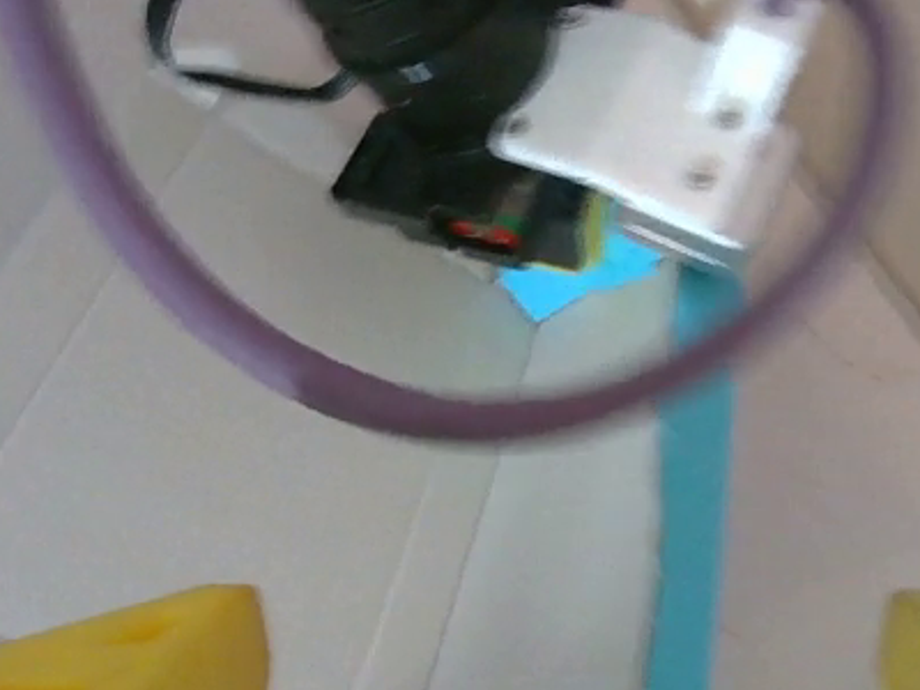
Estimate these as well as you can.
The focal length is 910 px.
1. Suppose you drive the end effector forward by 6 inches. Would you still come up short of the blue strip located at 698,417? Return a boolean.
True
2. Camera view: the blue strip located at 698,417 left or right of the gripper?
right
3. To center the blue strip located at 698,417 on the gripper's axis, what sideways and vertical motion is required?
2.3 inches to the right / 6.3 inches down
